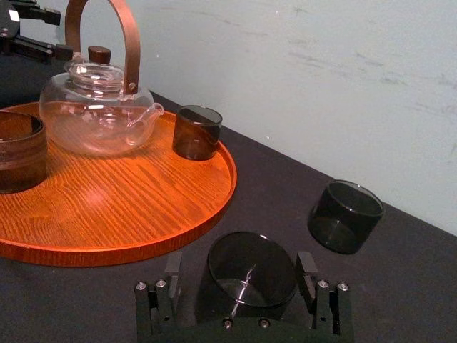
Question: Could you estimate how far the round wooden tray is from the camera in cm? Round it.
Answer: 31 centimeters.

